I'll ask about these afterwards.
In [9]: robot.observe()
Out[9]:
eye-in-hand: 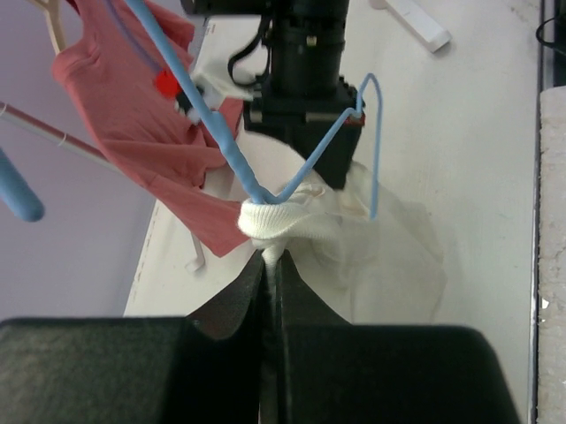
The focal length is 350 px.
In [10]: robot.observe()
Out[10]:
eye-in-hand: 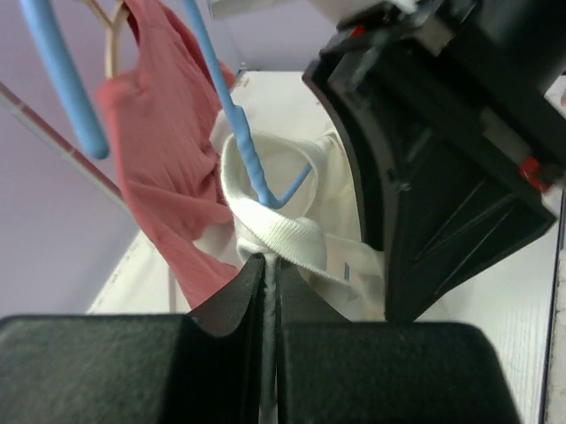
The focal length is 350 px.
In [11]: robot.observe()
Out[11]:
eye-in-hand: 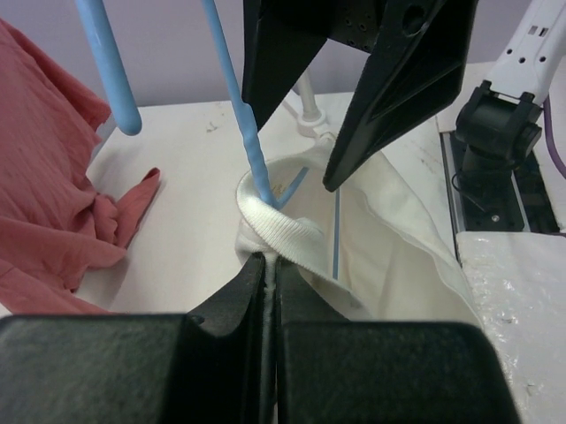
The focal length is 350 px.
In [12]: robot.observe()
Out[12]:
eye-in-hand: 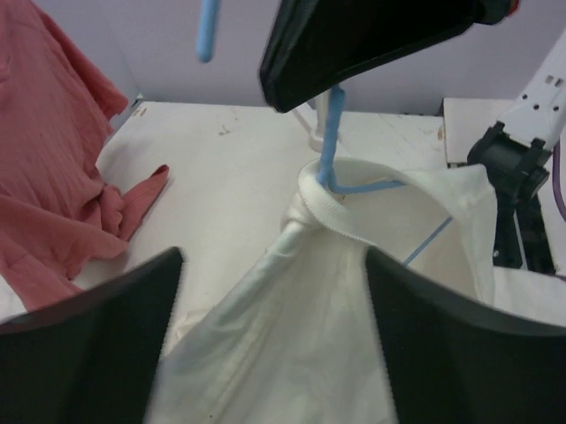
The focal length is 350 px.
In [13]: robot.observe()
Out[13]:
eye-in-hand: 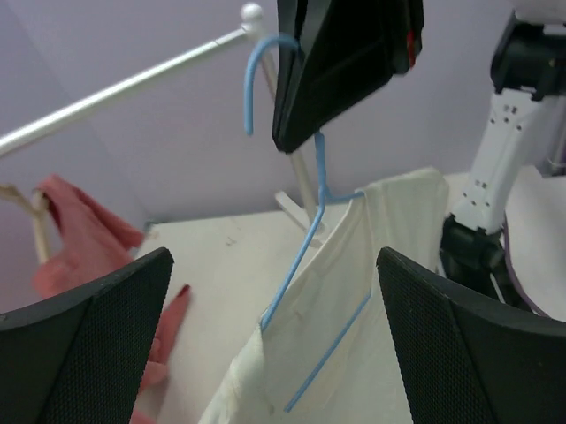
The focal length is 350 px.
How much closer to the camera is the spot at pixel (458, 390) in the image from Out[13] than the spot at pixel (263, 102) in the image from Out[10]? 29.0 inches.
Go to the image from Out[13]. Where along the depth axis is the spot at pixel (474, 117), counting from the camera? Roughly 28.6 inches.
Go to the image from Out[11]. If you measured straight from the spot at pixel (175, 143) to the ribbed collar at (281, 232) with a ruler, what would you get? Roughly 26.0 inches.
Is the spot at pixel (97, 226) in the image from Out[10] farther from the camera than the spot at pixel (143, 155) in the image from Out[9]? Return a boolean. True
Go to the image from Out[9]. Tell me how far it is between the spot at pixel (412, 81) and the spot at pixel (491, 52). Roughly 4.3 inches.
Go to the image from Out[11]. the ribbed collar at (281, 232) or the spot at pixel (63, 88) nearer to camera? The ribbed collar at (281, 232).
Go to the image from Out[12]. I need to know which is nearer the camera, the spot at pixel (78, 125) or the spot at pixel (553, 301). The spot at pixel (553, 301).
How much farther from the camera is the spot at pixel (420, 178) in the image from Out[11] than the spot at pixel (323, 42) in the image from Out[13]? 14.7 inches.
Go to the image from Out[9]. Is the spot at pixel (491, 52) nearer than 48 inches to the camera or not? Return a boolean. True
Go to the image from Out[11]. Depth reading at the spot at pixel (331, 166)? Roughly 6.4 inches.
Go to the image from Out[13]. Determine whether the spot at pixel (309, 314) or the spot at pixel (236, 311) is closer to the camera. The spot at pixel (309, 314).
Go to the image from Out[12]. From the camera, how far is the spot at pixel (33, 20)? Roughly 18.1 inches.
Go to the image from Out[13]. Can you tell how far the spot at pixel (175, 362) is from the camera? Roughly 24.9 inches.
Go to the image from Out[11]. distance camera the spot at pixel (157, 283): Roughly 20.5 inches.
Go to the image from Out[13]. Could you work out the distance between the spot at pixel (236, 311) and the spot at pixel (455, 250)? Roughly 16.5 inches.
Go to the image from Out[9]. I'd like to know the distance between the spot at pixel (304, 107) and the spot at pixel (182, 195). Roughly 9.0 inches.
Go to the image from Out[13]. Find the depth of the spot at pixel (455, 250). Roughly 21.0 inches.
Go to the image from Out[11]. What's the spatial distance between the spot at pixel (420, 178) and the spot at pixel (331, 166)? Roughly 16.8 inches.
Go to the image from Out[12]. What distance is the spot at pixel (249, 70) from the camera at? Roughly 30.4 inches.
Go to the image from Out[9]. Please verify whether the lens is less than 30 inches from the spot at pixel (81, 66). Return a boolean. True
